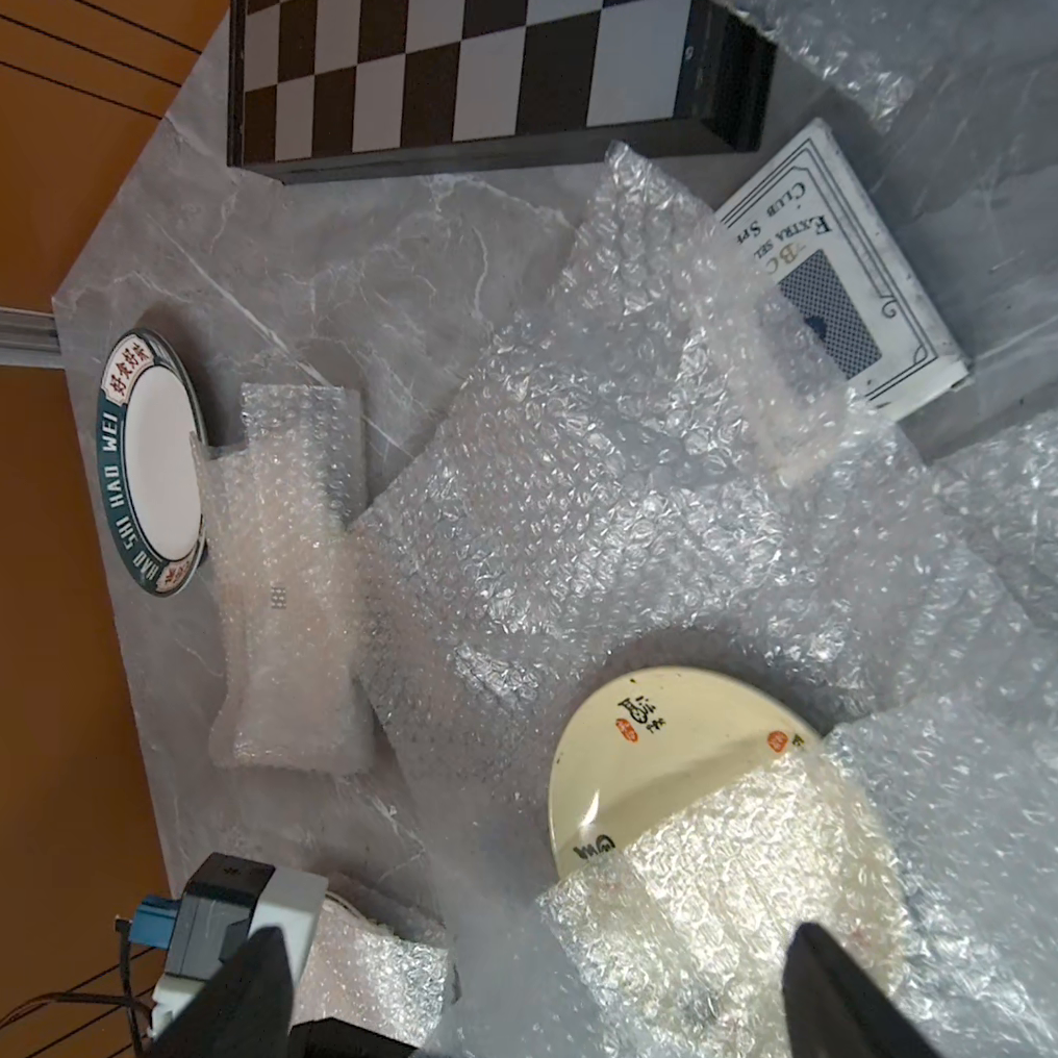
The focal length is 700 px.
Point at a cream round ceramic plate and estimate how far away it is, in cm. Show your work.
Pixel: (673, 729)
Edges: (622, 676), (688, 804)
Apparent span = sqrt((688 - 622)^2 + (804 - 676)^2) = 144 px
Actual span ≈ 6.0 cm
Depth = focal length * actual span / apparent span = 700 * 6.0 / 144 = 29.2 cm
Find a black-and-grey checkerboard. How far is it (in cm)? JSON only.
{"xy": [402, 61], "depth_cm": 31.6}
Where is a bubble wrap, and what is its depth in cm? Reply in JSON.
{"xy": [283, 486], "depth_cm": 40.9}
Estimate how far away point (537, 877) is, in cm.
37.2
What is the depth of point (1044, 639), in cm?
21.6
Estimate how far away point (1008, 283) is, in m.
0.215
